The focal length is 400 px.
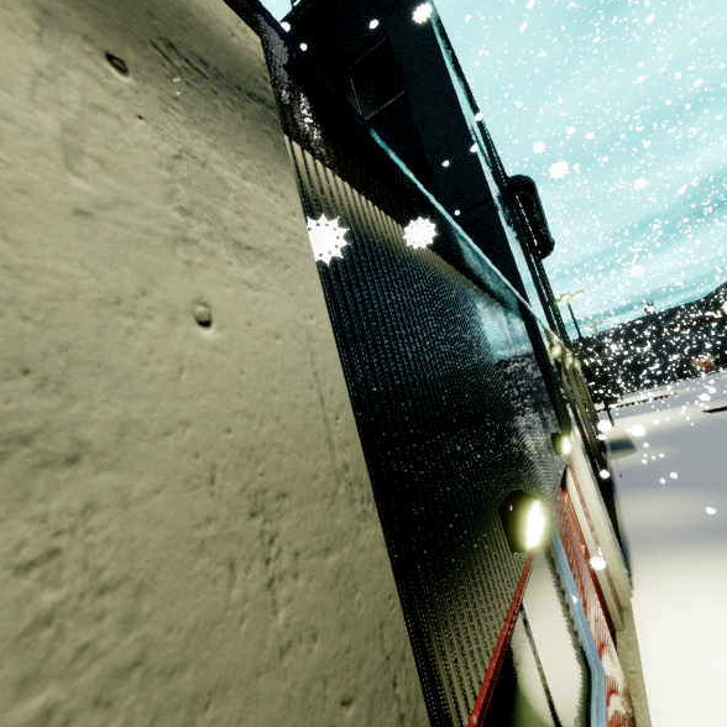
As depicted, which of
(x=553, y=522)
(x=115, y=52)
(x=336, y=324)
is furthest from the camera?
(x=553, y=522)

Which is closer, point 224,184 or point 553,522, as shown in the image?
point 224,184

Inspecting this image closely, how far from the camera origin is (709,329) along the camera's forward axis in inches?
2479

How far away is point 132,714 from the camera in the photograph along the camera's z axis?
45cm

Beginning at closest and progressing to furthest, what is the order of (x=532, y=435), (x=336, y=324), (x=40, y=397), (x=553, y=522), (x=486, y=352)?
(x=40, y=397) < (x=336, y=324) < (x=486, y=352) < (x=553, y=522) < (x=532, y=435)

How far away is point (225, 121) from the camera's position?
0.96 metres

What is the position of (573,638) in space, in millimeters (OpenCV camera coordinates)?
(1937, 2543, 3717)

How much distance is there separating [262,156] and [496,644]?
2251 millimetres

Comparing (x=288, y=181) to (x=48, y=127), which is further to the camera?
(x=288, y=181)

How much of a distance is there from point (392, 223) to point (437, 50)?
27.7 feet

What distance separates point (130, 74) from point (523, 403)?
466 cm

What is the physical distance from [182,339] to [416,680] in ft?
3.02

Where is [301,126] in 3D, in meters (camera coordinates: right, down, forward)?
(-0.26, -0.99, 1.65)

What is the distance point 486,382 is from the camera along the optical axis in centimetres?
339

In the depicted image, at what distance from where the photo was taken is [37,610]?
41 centimetres

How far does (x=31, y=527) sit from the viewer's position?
42cm

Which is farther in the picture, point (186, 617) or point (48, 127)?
point (48, 127)

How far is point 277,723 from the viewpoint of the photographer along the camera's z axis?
595 mm

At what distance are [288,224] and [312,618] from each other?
35.8 inches

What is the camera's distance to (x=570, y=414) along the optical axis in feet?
24.0

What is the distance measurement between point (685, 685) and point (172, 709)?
21.1 ft

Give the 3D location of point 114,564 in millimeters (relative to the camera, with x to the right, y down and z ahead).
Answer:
(-304, 244, 476)

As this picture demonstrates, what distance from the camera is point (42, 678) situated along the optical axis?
1.29 feet
